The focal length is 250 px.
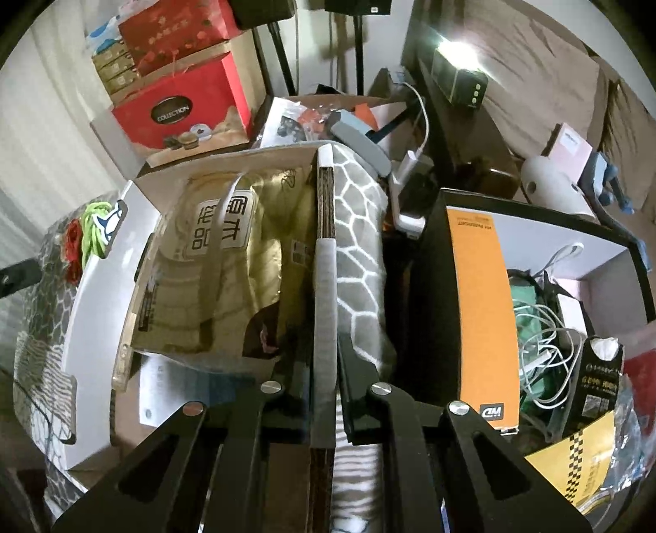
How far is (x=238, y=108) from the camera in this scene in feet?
1.574

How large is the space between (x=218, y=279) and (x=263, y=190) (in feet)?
0.194

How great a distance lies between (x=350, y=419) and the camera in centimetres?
6.7

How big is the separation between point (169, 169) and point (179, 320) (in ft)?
0.446

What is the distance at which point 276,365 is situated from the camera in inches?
3.60

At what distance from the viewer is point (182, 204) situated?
0.466ft

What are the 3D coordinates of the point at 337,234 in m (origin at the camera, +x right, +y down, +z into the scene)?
(0.007, -0.025, 0.198)

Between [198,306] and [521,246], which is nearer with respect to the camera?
[198,306]

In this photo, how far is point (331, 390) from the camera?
0.296ft

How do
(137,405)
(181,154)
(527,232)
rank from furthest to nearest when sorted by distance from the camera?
(181,154) > (527,232) > (137,405)

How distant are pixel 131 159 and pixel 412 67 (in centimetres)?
96.6

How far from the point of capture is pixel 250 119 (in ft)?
1.894

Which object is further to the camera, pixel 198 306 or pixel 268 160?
pixel 268 160

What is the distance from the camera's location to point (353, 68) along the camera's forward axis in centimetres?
74.2

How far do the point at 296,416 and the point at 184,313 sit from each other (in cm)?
7.5

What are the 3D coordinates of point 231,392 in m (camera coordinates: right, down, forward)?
(-0.063, 0.082, 0.142)

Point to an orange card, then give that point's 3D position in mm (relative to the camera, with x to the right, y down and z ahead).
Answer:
(485,313), at (84, 24, 114)

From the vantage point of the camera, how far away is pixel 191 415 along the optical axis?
59 mm
